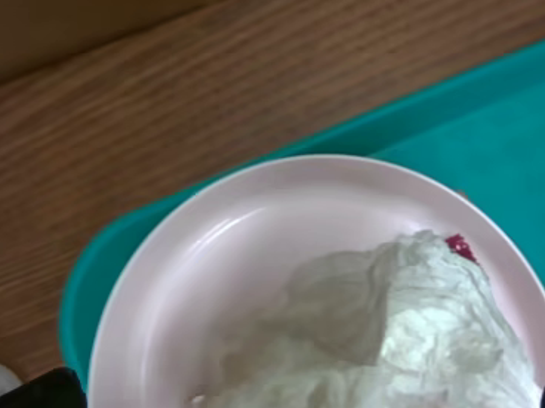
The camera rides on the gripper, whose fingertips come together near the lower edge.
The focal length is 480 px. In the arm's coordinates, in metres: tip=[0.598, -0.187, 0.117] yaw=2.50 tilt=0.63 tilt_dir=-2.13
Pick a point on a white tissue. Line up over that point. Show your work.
White tissue: pixel (384, 355)
Where the gripper would land: (323, 362)
Error right in the image ≈ 0.019 m
Error up in the image ≈ 0.003 m
Image right, in the arm's axes = (cos(yaw), sin(yaw)) = (cos(2.50), sin(2.50)) = (-0.801, 0.598)
Image up, in the arm's axes = (-sin(yaw), cos(yaw)) = (-0.598, -0.801)
Move = error right × image right + error up × image up = 0.019 × (-0.801, 0.598) + 0.003 × (-0.598, -0.801) = (-0.017, 0.009) m
Target = tip + move = (0.598, -0.187) + (-0.017, 0.009) = (0.581, -0.178) m
Distance to move = √((-0.017)² + 0.009²) = 0.019 m
Lined up already (within 0.02 m)? 0.019 < 0.02, so yes
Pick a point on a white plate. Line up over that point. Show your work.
White plate: pixel (305, 207)
Where the gripper would land: (323, 362)
Error right in the image ≈ -0.010 m
Error up in the image ≈ 0.060 m
Image right, in the arm's axes = (cos(yaw), sin(yaw)) = (cos(2.50), sin(2.50)) = (-0.801, 0.598)
Image up, in the arm's axes = (-sin(yaw), cos(yaw)) = (-0.598, -0.801)
Move = error right × image right + error up × image up = -0.010 × (-0.801, 0.598) + 0.060 × (-0.598, -0.801) = (-0.028, -0.054) m
Target = tip + move = (0.598, -0.187) + (-0.028, -0.054) = (0.570, -0.241) m
Distance to move = √((-0.028)² + (-0.054)²) = 0.061 m
Lined up already (within 0.02 m)? 0.061 ≥ 0.02, so no
